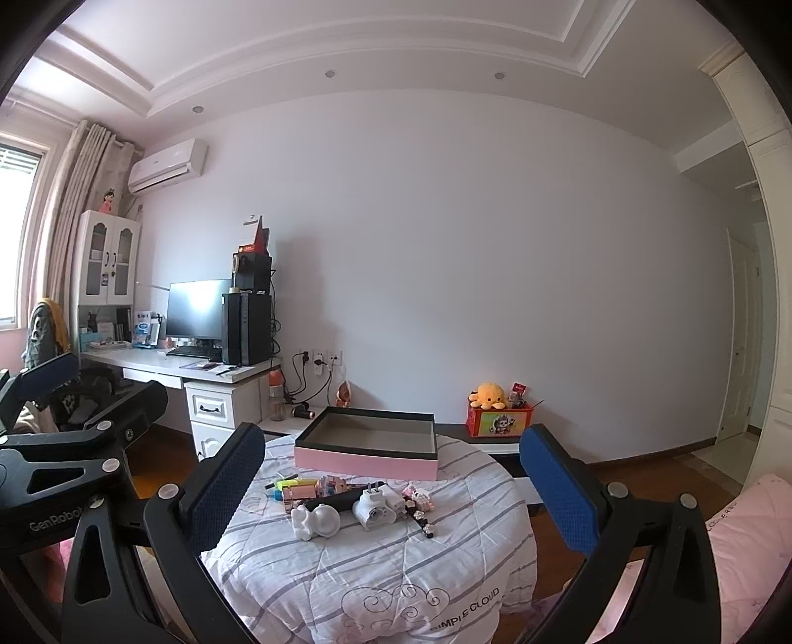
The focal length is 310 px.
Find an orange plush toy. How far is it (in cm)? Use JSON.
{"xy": [490, 397], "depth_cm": 144.8}
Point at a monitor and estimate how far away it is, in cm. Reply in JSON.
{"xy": [193, 302], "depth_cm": 158.3}
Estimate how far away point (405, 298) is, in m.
1.643
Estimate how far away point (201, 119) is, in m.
1.616
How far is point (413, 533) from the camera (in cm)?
36.9
